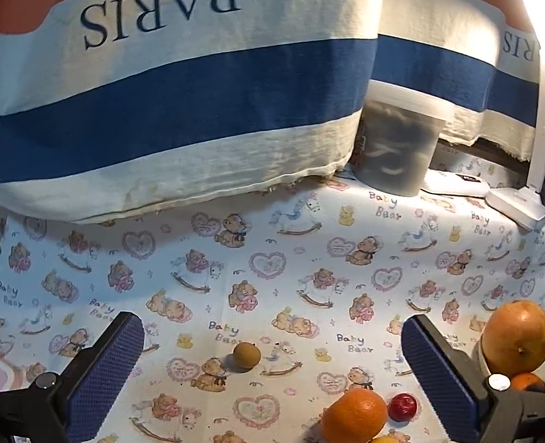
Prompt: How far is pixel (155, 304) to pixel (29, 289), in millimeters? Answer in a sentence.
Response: The Euclidean distance from pixel (155, 304) to pixel (29, 289) measures 158 millimeters.

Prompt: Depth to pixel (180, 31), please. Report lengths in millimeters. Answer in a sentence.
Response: Pixel (180, 31) is at a depth of 186 millimeters.

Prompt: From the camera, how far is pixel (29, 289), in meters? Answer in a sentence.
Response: Looking through the camera, pixel (29, 289) is about 0.260 meters away.

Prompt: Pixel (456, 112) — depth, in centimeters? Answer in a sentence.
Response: Pixel (456, 112) lies at roughly 29.9 centimeters from the camera.

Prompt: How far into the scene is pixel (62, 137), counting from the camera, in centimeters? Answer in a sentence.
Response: Pixel (62, 137) has a depth from the camera of 19.2 centimeters.

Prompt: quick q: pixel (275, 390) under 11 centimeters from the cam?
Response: No.

